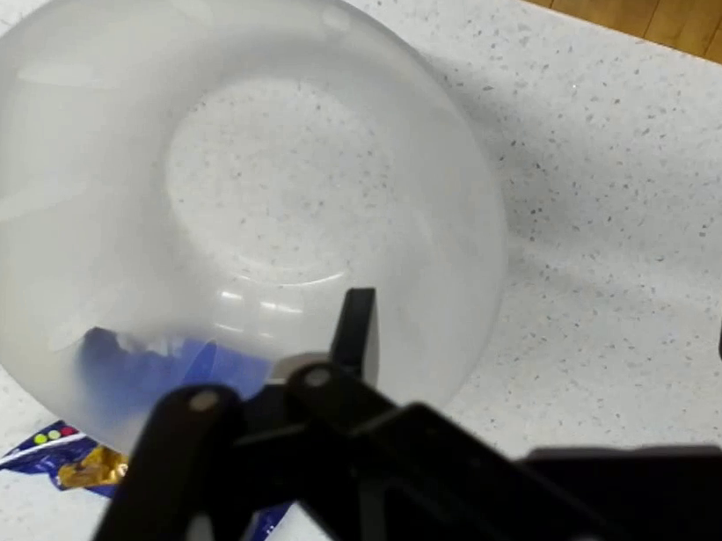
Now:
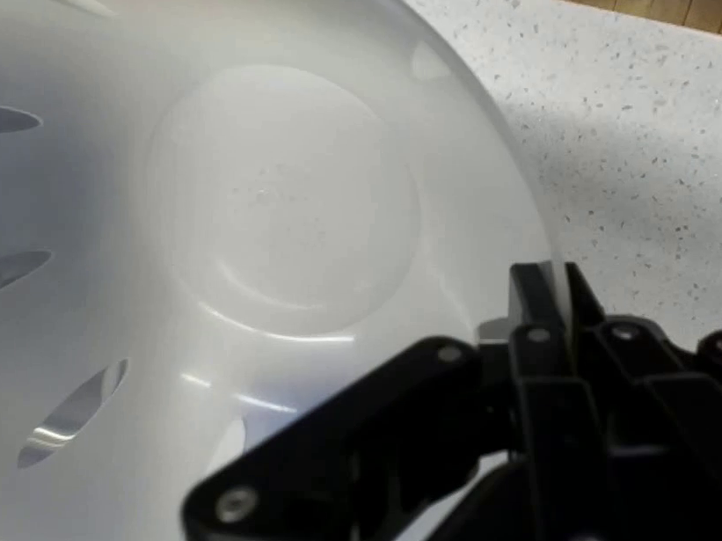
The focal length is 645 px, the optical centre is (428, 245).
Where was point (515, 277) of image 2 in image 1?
moved
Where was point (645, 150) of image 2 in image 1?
[505, 133]
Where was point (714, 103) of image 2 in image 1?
[572, 88]
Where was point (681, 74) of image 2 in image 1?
[541, 56]
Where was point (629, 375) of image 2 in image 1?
on the gripper
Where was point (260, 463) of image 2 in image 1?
on the gripper
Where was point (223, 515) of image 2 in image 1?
on the gripper
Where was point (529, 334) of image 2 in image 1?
on the gripper
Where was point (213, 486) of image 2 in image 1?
on the gripper
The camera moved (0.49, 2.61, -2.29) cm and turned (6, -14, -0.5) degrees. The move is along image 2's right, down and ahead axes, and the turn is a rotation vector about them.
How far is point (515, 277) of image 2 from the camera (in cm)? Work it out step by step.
In image 1: it moved, so can't triangulate
Depth ≈ 15.9 cm
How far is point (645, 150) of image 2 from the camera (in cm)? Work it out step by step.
In image 1: (505, 133)
Lens distortion: small
Corrected for the turn = (505, 133) rotated by (-6, 14, 0.5) degrees = (672, 199)
Disparity in y = 199 - 150 = 49 px
Pixels from centre = 199 - 245 = -46 px
Depth = (focal length * move down - pixels from centre * move ahead) / disparity = (645 * 2.61 - (-46) * (-2.29)) / 49 = (1683.45 - 105.34) / 49 = 1578.11 / 49 = 32.2 cm
